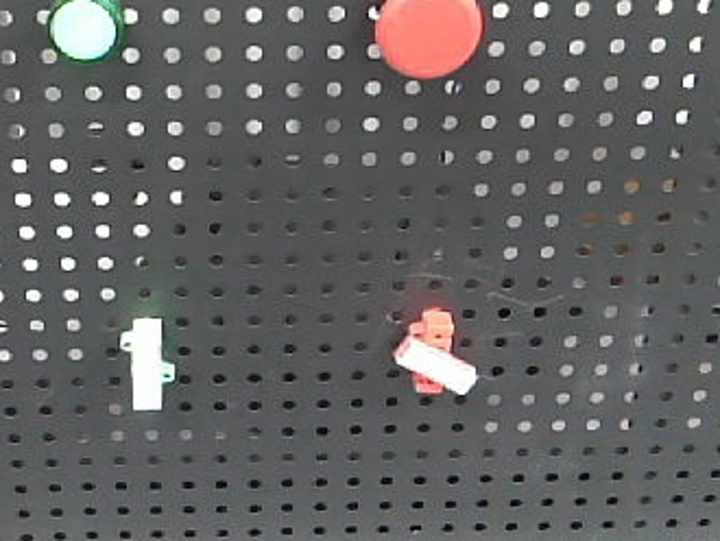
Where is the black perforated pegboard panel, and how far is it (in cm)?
(38, 116), 42.3 cm
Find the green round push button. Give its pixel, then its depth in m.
(86, 22), 0.394 m
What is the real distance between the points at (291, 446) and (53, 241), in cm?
15.2
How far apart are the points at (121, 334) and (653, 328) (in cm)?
23.9
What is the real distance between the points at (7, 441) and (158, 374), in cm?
9.0
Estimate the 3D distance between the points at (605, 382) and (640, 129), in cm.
12.9
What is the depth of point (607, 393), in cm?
49.9
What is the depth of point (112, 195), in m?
0.442
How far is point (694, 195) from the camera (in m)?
0.458
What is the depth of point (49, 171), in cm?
43.4
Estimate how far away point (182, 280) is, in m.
0.461
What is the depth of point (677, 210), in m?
0.460
